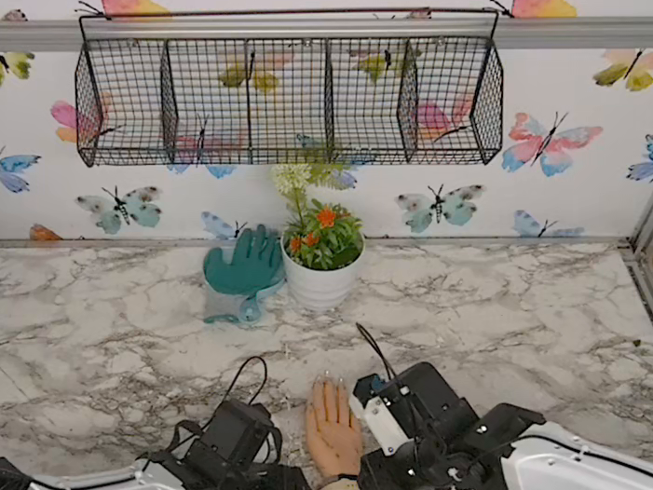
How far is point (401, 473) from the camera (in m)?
0.762
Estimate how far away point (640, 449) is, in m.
0.985
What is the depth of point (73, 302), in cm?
115.7
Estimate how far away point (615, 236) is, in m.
1.262
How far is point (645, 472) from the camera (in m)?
0.527
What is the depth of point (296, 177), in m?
1.052
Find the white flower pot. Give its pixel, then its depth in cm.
(316, 290), 109.8 cm
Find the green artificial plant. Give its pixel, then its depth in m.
(324, 237), 1.001 m
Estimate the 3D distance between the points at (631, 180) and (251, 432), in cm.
83.2
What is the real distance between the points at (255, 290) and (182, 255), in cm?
17.7
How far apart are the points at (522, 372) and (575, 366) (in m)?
0.084
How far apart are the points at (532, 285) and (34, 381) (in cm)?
81.7
